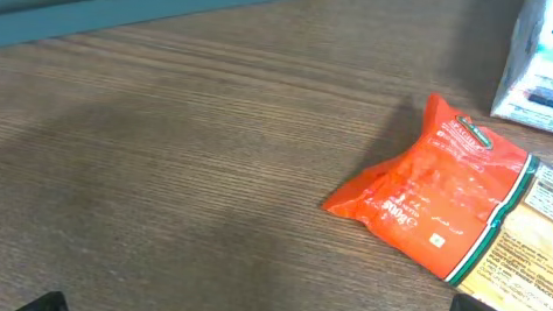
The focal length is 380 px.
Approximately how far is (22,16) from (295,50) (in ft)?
0.627

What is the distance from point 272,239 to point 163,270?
57 millimetres

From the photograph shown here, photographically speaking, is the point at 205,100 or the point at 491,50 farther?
the point at 491,50

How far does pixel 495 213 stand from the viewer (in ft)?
0.564

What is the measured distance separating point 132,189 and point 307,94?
12.4 centimetres

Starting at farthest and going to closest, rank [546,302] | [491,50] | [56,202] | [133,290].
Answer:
[491,50]
[56,202]
[133,290]
[546,302]

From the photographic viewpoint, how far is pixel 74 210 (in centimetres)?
20.2

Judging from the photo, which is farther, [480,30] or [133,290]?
[480,30]

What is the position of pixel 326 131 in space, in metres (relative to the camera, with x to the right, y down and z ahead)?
(0.030, -0.015, 0.235)

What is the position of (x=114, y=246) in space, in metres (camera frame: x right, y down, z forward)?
(-0.084, 0.048, 0.191)

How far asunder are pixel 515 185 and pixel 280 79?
14.9 cm

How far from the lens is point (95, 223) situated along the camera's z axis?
0.199 meters

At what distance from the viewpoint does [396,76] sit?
26.2 cm

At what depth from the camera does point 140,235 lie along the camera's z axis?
19.5cm

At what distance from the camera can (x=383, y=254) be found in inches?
7.58

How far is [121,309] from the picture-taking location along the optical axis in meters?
0.175

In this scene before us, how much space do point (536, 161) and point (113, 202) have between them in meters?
0.222

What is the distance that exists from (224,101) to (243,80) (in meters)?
0.022

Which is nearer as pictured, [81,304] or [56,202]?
[81,304]

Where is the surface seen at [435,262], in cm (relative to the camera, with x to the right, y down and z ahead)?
(7.2, 4.9, 17.2)

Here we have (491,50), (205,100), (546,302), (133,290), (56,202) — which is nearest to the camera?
(546,302)

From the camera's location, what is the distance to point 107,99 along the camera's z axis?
24.6cm

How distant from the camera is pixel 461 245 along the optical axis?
0.169m
